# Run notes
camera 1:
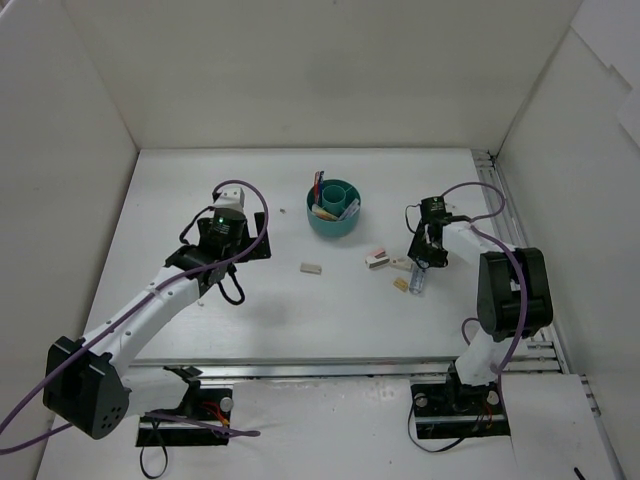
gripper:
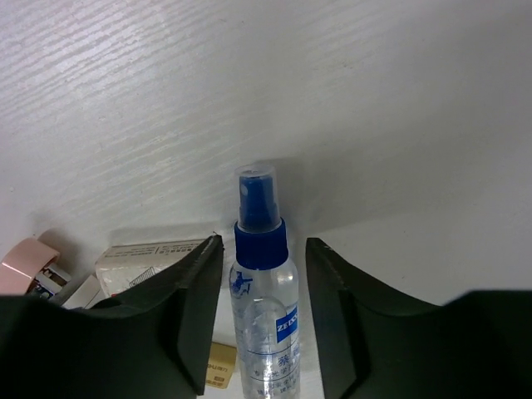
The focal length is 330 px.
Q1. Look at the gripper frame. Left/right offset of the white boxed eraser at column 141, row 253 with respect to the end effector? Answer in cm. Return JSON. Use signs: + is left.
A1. {"left_cm": 5.9}

